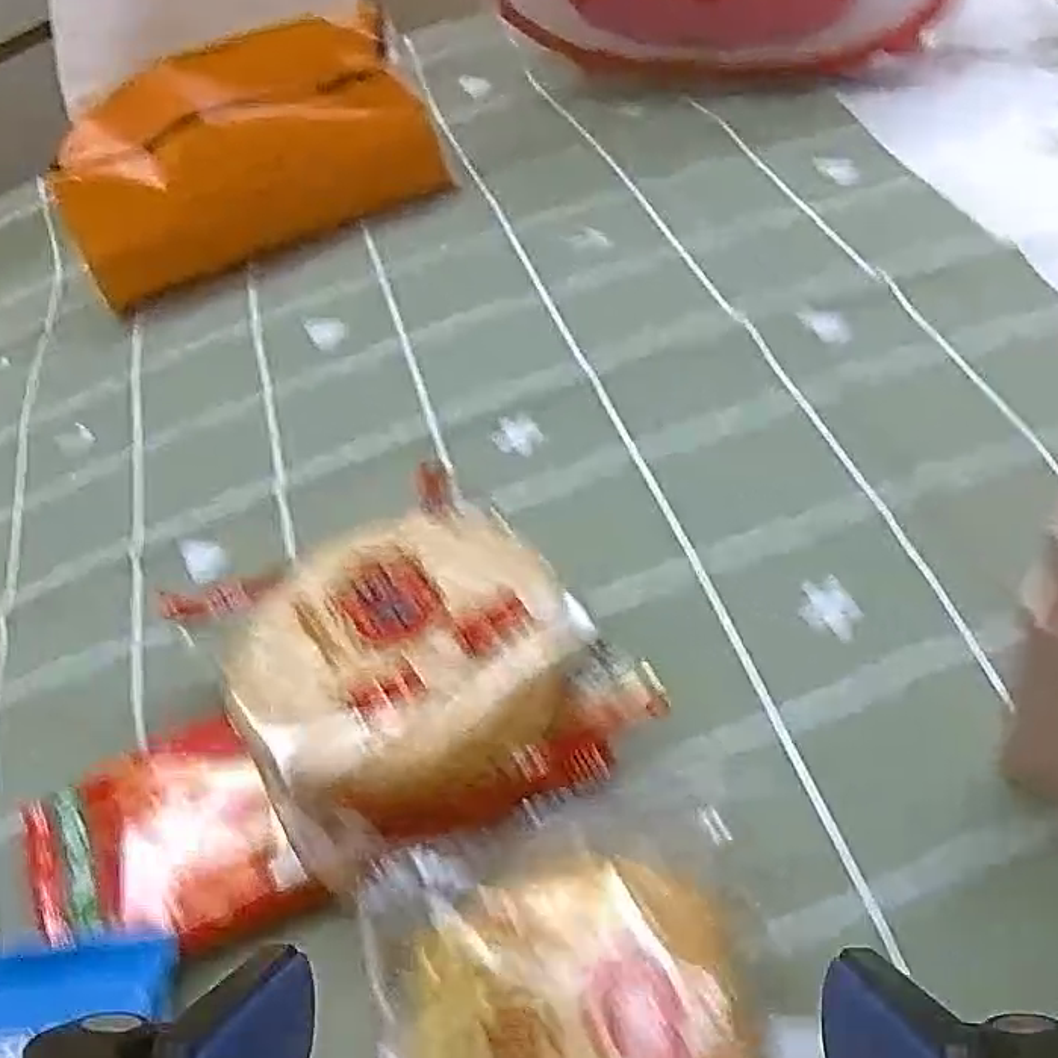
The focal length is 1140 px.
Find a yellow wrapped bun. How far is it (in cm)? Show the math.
Pixel: (581, 1042)
Edges: (410, 1052), (756, 1048)
Apparent size = √((756 - 410)² + (1052 - 1048)²) = 346 px
True size ≈ 5.9 cm
Depth = focal length × true size / apparent size = 1140 × 5.9 / 346 = 19.4 cm
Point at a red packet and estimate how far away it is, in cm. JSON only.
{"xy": [165, 837], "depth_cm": 25.4}
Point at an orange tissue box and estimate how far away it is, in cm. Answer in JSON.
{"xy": [248, 149], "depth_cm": 39.7}
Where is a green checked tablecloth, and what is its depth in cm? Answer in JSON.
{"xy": [703, 360], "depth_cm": 32.9}
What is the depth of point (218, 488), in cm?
34.4
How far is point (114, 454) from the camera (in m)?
0.371
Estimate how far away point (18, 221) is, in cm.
49.2
